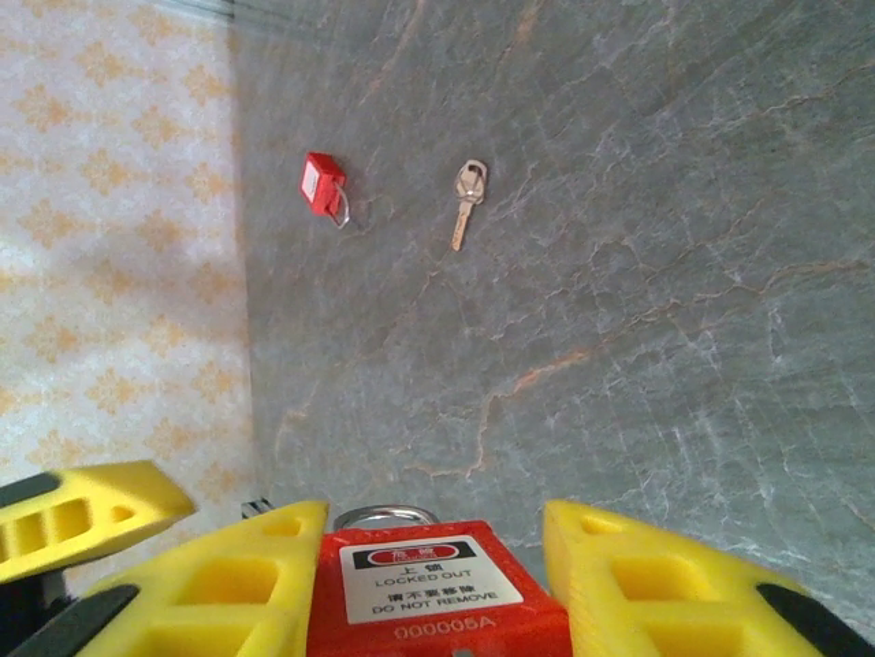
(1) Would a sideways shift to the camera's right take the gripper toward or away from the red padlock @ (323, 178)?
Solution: away from
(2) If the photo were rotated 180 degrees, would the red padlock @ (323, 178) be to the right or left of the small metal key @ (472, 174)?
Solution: right
